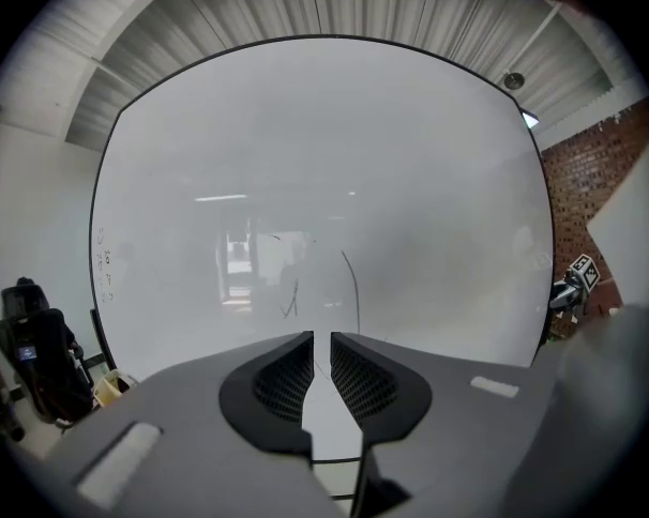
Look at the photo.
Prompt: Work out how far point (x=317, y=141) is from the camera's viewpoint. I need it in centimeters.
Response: 43.2 cm

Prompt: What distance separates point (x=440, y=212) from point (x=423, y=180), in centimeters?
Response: 11.6 cm

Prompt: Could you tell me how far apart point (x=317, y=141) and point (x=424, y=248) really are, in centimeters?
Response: 46.6 cm

